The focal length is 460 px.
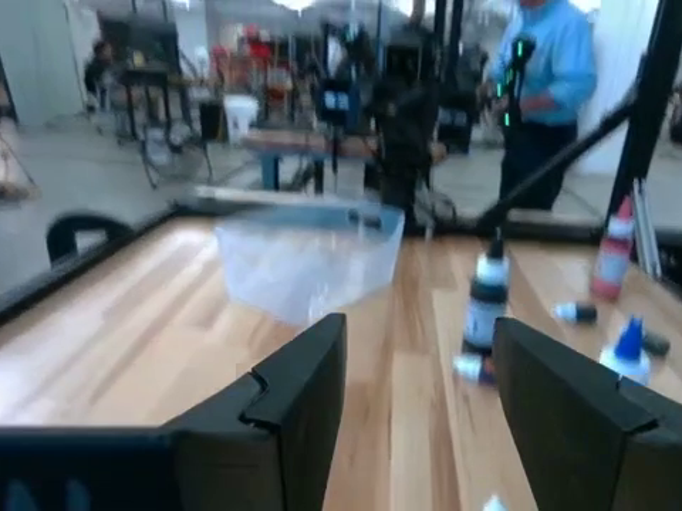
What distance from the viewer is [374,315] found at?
1.640 ft

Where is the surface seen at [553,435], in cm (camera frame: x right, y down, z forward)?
(3.5, 3.0, 7.3)

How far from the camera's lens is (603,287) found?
554 millimetres

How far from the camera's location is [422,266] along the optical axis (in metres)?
0.636

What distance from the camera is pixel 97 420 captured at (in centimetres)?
34.6

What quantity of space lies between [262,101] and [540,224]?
13.490 feet

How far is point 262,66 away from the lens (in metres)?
4.371

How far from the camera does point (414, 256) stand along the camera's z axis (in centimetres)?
67.1

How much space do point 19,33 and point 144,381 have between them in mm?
5426

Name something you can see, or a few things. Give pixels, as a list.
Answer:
- tub [310,256]
- person [547,58]

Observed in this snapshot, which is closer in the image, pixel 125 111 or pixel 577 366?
pixel 577 366

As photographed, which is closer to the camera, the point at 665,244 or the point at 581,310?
the point at 581,310

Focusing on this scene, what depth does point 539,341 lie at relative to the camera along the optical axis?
85 mm

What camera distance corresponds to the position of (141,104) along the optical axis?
4749mm

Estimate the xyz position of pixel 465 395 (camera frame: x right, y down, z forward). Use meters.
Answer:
(0.104, 0.117, 0.375)

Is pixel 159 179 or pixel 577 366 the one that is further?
pixel 159 179

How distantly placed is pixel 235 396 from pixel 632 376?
0.822 ft

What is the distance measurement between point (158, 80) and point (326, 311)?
15.805 feet
